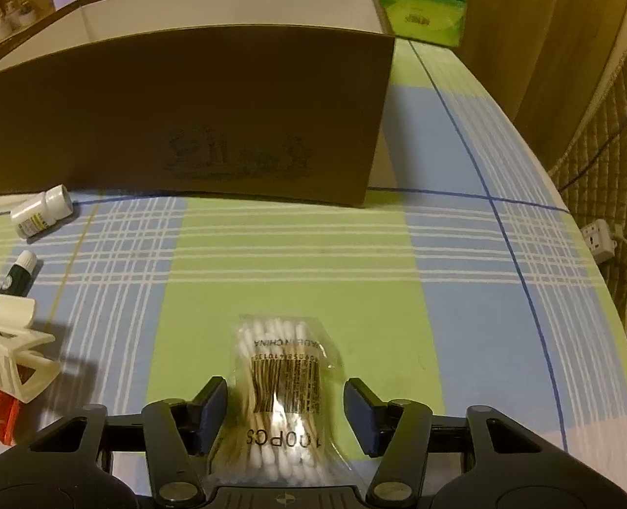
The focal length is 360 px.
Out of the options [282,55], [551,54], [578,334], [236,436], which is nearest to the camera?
[236,436]

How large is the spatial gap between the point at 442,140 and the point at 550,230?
4.75 inches

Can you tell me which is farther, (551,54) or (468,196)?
(551,54)

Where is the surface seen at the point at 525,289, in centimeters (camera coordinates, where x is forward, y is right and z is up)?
(21.1, 14.0, -1.9)

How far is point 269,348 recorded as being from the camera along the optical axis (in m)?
0.134

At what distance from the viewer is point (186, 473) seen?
2.23 inches

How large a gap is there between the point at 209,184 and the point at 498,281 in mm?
198

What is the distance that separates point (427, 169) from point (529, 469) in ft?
0.818

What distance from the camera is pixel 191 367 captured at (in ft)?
0.555

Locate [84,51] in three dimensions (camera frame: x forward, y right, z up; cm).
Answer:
(15.0, -12.2, 11.9)

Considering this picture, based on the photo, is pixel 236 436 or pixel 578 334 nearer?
pixel 236 436

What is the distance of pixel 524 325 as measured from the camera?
7.62 inches

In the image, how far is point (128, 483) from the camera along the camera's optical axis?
0.399ft

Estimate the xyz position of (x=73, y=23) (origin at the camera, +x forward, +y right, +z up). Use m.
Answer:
(0.306, -0.278, 0.296)

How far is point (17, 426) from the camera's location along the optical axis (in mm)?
133

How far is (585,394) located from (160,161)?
1.009ft

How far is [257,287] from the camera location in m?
0.201

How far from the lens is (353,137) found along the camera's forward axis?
0.648 feet

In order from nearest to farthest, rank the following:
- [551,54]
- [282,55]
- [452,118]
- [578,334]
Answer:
[282,55], [578,334], [452,118], [551,54]

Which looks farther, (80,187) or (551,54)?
(551,54)

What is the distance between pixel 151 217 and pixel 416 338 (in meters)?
0.186

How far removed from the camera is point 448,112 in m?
0.335

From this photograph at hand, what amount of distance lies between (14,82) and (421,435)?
11.07 inches
